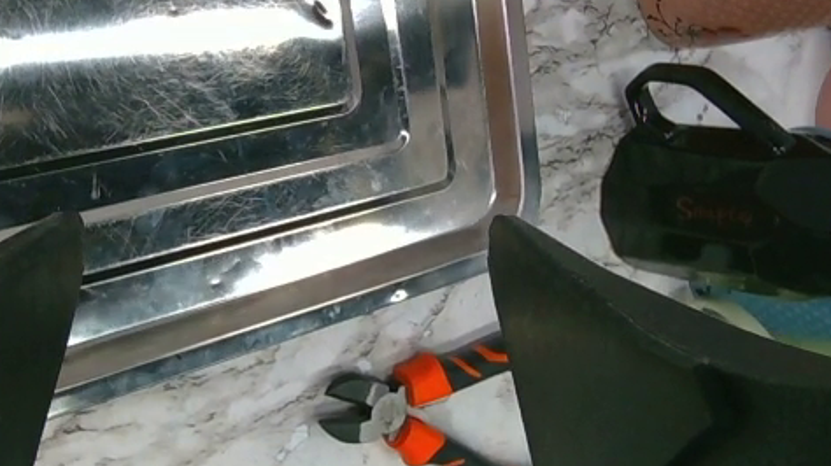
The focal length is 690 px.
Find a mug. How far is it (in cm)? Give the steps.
Pixel: (752, 205)
Edges: (726, 284), (762, 111)
Size in pixels = √((762 − 726)² + (284 − 111)²) = 177 px
Physical size ≈ 8.4 cm
Depth = focal length × physical size / size in pixels = 690 × 8.4 / 177 = 32.7 cm
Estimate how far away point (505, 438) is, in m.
0.348
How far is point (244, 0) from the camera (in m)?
0.273
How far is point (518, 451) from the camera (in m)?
0.353
